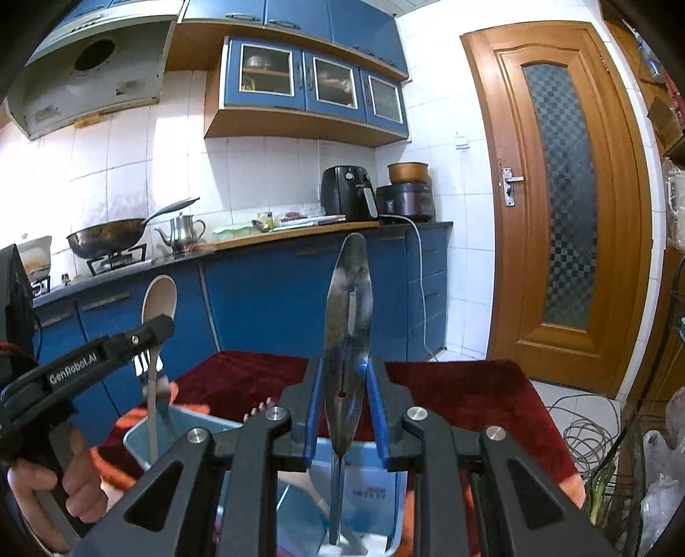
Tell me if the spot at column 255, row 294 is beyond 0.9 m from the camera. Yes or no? No.
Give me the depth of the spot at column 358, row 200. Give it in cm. Maybe 112.0 cm.
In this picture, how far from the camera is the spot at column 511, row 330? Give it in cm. Depth: 110.7 cm.
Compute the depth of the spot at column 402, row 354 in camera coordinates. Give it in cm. Around 124.5 cm.
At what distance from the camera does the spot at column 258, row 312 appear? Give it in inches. It's roughly 29.1 in from the lens.
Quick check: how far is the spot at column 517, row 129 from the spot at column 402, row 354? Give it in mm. Just about 1229 mm.
